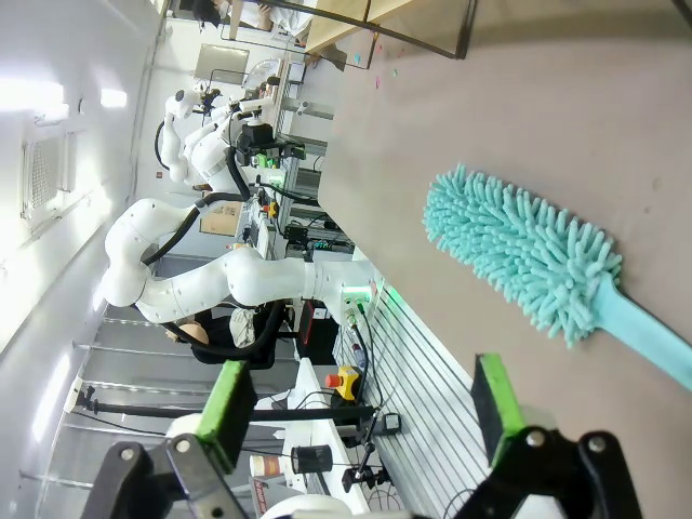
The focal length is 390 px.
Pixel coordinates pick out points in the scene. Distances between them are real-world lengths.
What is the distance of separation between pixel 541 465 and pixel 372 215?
0.726 m

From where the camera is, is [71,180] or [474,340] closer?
[474,340]

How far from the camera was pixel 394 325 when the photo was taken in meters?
0.953

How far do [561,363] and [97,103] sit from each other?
15.159 ft

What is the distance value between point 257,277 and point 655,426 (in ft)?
2.845

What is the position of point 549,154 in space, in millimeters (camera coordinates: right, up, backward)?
(219, 120, -365)

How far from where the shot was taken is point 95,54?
298.3 cm

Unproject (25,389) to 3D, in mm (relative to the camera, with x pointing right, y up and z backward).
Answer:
(-2578, -994, -2263)

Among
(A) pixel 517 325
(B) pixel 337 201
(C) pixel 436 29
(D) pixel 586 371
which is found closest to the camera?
(D) pixel 586 371

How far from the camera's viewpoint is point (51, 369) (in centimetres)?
286.2

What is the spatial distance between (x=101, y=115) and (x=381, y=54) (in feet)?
13.710

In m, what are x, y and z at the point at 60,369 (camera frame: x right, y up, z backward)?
(-2.860, -1.030, -3.074)

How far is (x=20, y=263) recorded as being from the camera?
2.143 meters

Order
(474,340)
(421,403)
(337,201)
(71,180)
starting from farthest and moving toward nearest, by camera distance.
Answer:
(71,180) → (337,201) → (421,403) → (474,340)

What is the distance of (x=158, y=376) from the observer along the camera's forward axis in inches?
150.09

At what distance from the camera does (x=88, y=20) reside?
2572mm

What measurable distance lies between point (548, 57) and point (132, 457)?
49.4 cm

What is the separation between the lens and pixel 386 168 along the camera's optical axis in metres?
0.742

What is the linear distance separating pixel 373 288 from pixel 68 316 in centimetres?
386.0

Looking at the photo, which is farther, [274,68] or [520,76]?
[274,68]

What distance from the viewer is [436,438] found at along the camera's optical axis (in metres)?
0.728

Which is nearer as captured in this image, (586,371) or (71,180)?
(586,371)

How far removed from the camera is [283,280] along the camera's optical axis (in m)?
0.984
